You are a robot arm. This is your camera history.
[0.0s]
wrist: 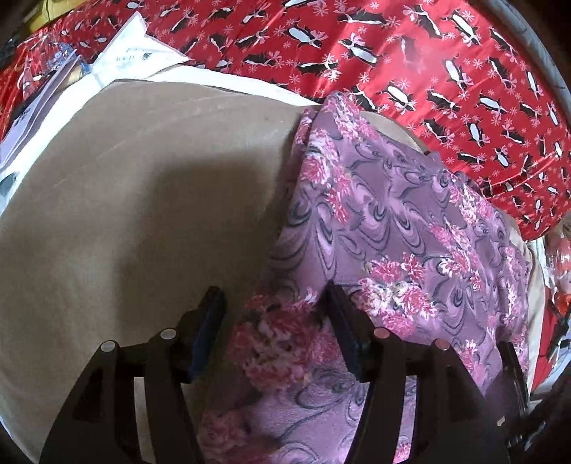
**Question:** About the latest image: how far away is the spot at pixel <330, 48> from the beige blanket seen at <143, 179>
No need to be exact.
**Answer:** The beige blanket seen at <143, 179> and the spot at pixel <330, 48> are 27 centimeters apart.

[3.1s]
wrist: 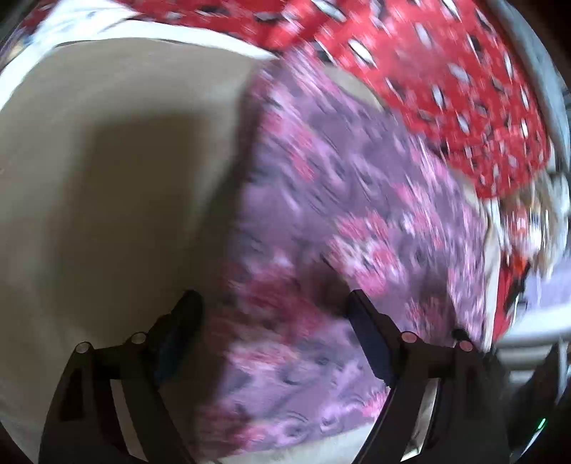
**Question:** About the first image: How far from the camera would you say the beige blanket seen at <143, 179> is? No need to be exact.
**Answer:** The z-distance from the camera to the beige blanket seen at <143, 179> is 12 centimeters.

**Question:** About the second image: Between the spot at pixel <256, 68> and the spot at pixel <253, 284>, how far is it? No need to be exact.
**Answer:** The segment joining the spot at pixel <253, 284> and the spot at pixel <256, 68> has a length of 15 centimeters.

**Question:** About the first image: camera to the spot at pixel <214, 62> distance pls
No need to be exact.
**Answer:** Along the camera's viewing axis, the spot at pixel <214, 62> is 27 centimeters out.

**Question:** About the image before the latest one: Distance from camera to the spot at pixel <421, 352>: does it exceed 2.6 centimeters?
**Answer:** Yes.

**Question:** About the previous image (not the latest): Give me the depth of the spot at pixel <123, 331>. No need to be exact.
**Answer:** The camera sees the spot at pixel <123, 331> at a depth of 9 centimeters.

